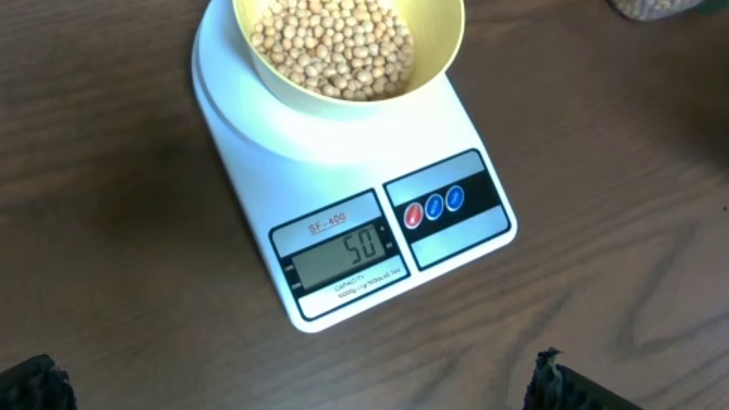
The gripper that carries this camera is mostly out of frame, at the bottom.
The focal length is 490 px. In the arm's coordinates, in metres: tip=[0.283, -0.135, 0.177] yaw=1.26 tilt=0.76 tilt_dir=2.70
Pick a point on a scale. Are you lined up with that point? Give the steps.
Scale: pixel (373, 198)
Where the gripper would land if lowered vertically: (257, 377)
Error right in the image ≈ 0.062 m
Error up in the image ≈ 0.100 m
Image right, in the arm's axes = (cos(yaw), sin(yaw)) = (cos(1.26), sin(1.26)) = (0.306, 0.952)
Image up, in the arm's axes = (-sin(yaw), cos(yaw)) = (-0.952, 0.306)
Move = error right × image right + error up × image up = 0.062 × (0.306, 0.952) + 0.100 × (-0.952, 0.306) = (-0.076, 0.090) m
Target = tip + move = (0.283, -0.135) + (-0.076, 0.090) = (0.207, -0.045) m
Length of the move = √((-0.076)² + 0.090²) = 0.118 m
Lined up (within 0.02 m)? 0.118 ≥ 0.02, so no
